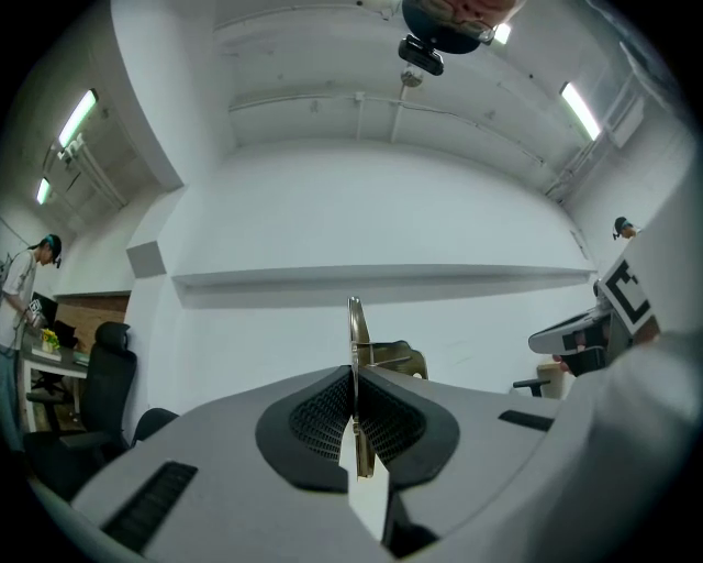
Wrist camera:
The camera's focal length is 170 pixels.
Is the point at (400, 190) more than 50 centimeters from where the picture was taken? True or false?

true

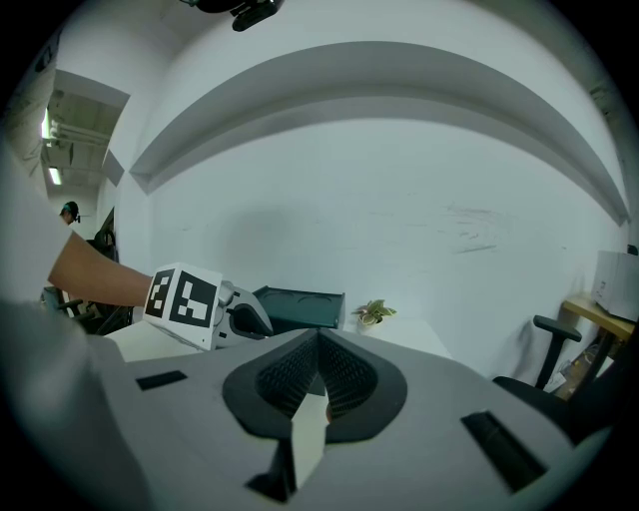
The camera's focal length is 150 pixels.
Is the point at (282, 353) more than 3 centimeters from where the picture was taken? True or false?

true

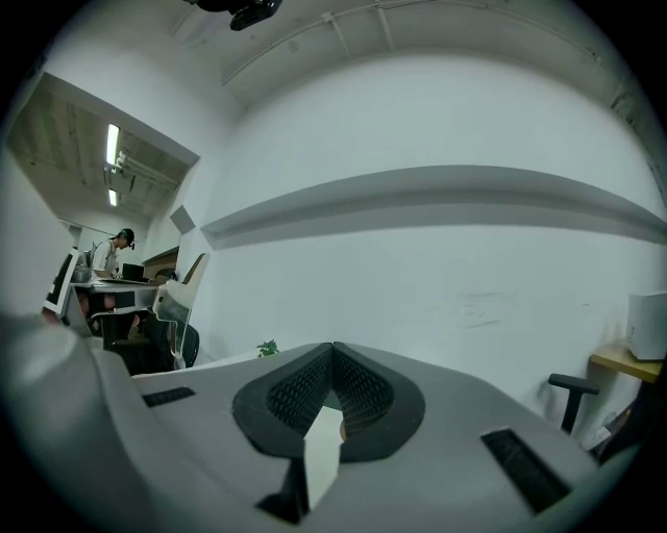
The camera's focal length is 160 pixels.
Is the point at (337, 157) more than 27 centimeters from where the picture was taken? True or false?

true

